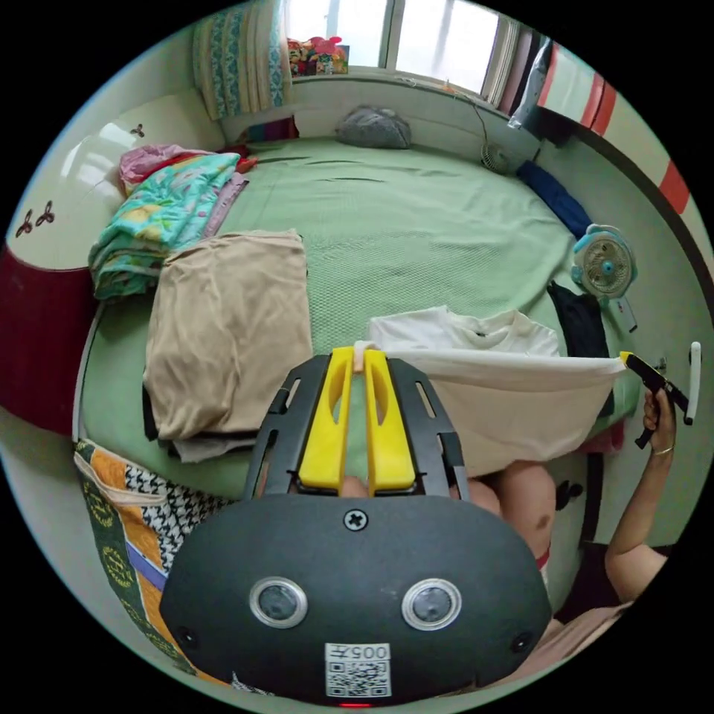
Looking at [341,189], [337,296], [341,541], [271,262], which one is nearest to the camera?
[341,541]

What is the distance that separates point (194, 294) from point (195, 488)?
34.9 cm

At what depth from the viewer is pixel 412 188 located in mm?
572

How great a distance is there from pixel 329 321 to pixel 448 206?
23.81 inches

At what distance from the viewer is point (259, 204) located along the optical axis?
498mm

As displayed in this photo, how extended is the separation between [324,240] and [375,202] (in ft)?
0.786

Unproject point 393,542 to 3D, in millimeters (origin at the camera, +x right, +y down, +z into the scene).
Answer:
(9, 47, 42)

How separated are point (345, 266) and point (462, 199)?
0.613 m

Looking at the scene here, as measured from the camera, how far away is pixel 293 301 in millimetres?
296

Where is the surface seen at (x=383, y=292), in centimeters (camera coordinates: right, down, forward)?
(4.4, -13.7, 39.0)

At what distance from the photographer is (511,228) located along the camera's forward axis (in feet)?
1.785

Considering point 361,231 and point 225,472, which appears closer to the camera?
point 225,472

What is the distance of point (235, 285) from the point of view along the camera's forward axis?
0.886 feet

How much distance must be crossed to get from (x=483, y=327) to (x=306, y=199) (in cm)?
60.6

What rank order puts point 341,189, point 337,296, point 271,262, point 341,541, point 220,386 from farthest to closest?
1. point 341,189
2. point 337,296
3. point 271,262
4. point 220,386
5. point 341,541

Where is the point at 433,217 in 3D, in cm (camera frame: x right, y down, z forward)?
(21.5, -42.7, 50.3)

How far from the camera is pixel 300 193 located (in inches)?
20.51

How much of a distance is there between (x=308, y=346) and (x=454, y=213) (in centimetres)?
64.4

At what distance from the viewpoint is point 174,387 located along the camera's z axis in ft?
0.708

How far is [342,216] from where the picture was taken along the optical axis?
18.55 inches

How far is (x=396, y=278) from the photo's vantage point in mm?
403

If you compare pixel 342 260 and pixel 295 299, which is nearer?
pixel 295 299

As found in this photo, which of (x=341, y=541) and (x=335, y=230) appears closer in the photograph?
(x=341, y=541)
